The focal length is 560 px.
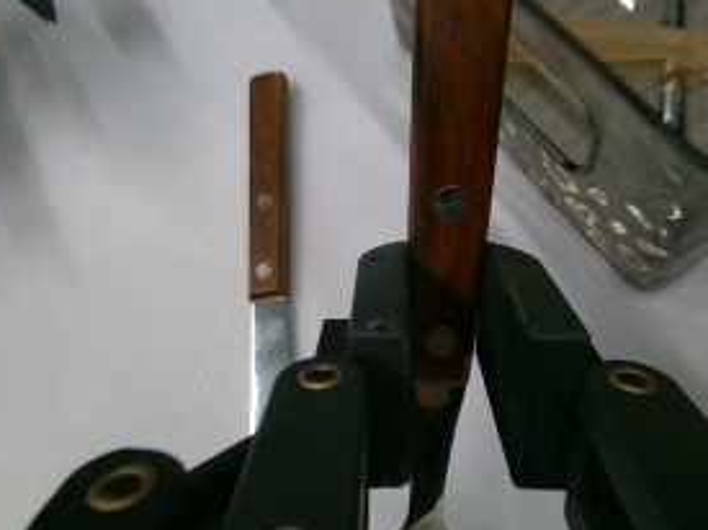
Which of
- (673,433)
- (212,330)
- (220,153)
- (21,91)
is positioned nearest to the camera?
(673,433)

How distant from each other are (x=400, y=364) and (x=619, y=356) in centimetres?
12.4

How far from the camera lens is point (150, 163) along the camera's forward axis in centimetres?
24.5

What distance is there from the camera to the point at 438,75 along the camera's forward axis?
3.05 inches

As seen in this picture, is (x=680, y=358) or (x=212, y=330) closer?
(x=680, y=358)

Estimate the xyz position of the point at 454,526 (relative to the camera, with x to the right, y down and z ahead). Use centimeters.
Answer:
(2.9, 7.6, 16.3)

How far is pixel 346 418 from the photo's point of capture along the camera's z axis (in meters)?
0.061

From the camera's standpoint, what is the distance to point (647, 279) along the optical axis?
0.166 meters

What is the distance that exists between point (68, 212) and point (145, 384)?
91 mm

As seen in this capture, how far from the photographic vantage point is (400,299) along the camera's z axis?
0.079m

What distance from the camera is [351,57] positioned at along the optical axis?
0.240 m

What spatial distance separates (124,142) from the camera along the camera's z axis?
0.832 ft

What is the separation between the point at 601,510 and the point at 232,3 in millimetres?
274

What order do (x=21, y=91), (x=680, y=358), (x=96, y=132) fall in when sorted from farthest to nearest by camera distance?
(x=21, y=91) → (x=96, y=132) → (x=680, y=358)

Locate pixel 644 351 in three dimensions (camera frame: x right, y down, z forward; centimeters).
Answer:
(8.9, 2.6, 16.7)

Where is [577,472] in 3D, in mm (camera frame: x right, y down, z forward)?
(29, 26, 70)

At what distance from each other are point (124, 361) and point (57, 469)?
41mm

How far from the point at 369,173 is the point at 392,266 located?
0.131 metres

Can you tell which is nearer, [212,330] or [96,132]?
[212,330]

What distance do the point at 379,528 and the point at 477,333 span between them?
0.100 m

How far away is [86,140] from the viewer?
260 mm

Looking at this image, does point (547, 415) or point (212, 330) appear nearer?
point (547, 415)

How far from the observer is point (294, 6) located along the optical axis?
261 millimetres
